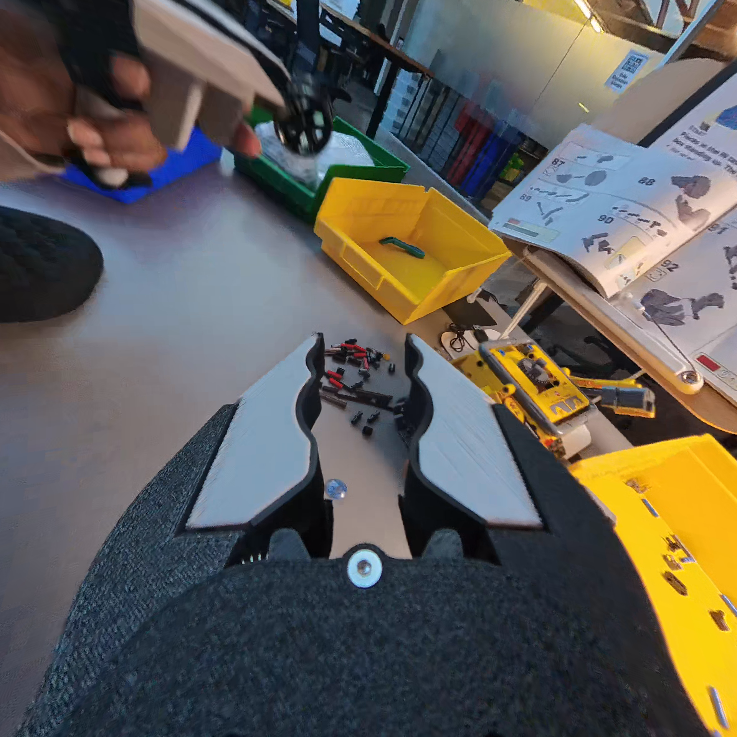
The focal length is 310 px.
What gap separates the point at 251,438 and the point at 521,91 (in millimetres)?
5223

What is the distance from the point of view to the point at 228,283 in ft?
1.168

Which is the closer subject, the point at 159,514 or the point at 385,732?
the point at 385,732

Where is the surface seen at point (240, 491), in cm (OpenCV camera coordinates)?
(-2.8, 2.7, 6.8)

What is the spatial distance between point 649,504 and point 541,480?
1.553 ft

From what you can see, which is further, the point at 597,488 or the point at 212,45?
the point at 597,488

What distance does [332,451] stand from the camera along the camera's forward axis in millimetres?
273

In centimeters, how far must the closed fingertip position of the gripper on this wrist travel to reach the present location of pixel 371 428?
16.2

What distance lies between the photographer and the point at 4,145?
0.586ft

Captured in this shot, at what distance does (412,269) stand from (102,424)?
497 millimetres

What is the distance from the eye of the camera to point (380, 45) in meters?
2.515

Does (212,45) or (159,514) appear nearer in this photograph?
(159,514)

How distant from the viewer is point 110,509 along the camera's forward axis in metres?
0.188

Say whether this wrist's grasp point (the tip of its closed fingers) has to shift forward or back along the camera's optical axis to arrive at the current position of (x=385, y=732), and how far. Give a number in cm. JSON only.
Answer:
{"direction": "back", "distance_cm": 11.6}

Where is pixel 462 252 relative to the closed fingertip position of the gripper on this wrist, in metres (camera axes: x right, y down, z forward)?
(0.185, -0.214, 0.457)

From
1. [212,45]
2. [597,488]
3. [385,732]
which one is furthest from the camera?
[597,488]

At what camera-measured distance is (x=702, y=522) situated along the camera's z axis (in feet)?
1.182

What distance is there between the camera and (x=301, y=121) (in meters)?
0.156

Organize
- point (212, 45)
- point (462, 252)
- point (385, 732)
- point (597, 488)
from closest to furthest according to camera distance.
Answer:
point (385, 732), point (212, 45), point (597, 488), point (462, 252)

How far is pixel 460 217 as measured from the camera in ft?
1.941

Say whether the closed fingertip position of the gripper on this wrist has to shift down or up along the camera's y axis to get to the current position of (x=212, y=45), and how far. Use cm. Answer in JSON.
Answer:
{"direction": "up", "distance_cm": 12.6}

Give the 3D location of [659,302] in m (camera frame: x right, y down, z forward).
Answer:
(0.274, -0.062, 0.291)

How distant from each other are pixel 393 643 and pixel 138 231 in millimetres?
452

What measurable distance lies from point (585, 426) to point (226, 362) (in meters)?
0.505

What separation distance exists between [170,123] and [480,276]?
1.563 feet

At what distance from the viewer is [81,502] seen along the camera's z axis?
18.5cm

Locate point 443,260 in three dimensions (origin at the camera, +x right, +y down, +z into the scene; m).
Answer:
(0.154, -0.223, 0.638)
